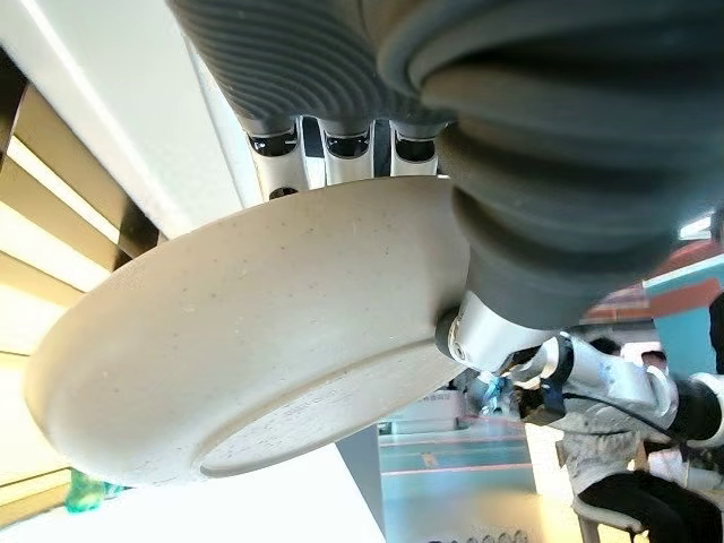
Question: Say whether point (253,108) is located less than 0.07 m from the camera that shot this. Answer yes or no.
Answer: No.

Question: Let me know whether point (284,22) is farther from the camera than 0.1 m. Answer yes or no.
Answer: No.

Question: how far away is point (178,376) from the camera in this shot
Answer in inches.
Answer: Somewhere near 3.5 in.

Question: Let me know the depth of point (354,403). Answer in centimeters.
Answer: The camera is 17.6 cm from point (354,403).

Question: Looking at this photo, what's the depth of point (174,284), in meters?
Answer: I'd estimate 0.087 m.

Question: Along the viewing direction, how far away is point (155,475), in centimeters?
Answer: It's about 11.2 cm away.

